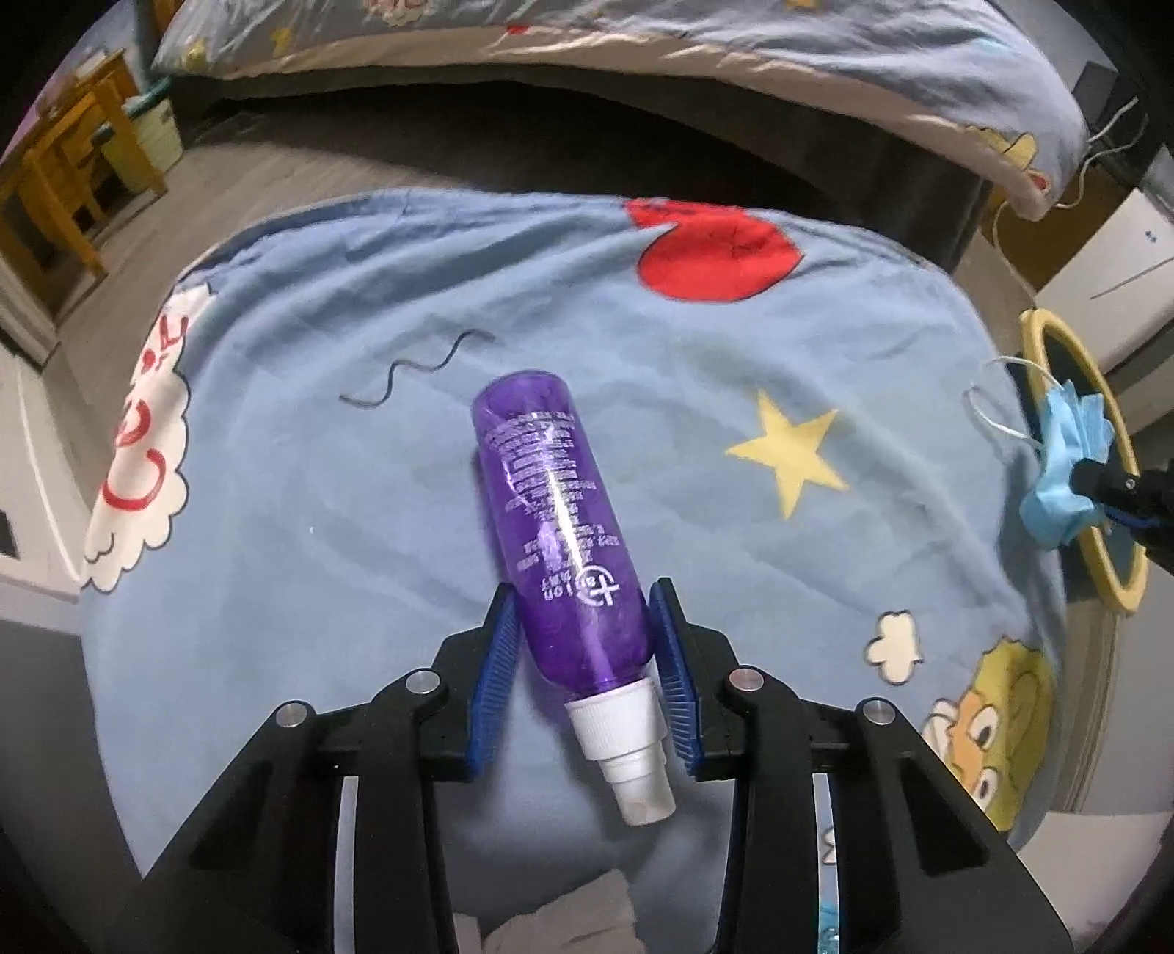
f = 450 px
Measure the width of the purple bottle from the image.
Options: 5 centimetres | 3 centimetres
Answer: 3 centimetres
In terms of depth, which comes first from the camera: the purple bottle or the red heart?
Options: the red heart | the purple bottle
Answer: the purple bottle
How do the blue cartoon-print blanket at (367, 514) and the yellow star compare, which is closer to the camera?
Options: the blue cartoon-print blanket | the yellow star
Answer: the blue cartoon-print blanket
